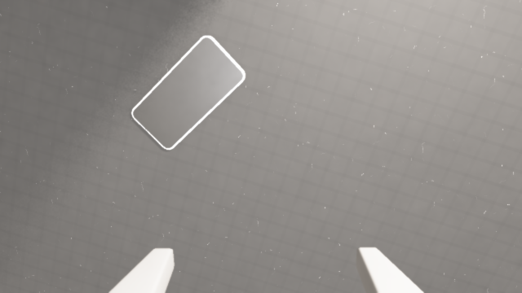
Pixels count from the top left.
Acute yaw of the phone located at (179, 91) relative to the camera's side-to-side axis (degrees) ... 43
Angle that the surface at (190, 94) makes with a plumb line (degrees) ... 90
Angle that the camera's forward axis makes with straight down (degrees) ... 18
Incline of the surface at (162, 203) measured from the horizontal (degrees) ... 0
